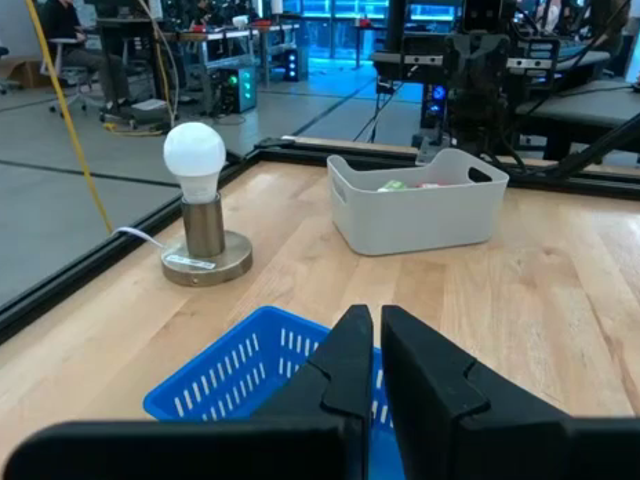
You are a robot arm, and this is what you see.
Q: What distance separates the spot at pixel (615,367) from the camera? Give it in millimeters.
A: About 380 millimetres.
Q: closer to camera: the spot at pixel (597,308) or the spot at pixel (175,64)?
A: The spot at pixel (597,308).
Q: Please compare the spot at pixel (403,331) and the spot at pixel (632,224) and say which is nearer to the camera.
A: The spot at pixel (403,331).
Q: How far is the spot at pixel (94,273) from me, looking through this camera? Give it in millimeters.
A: About 509 millimetres.
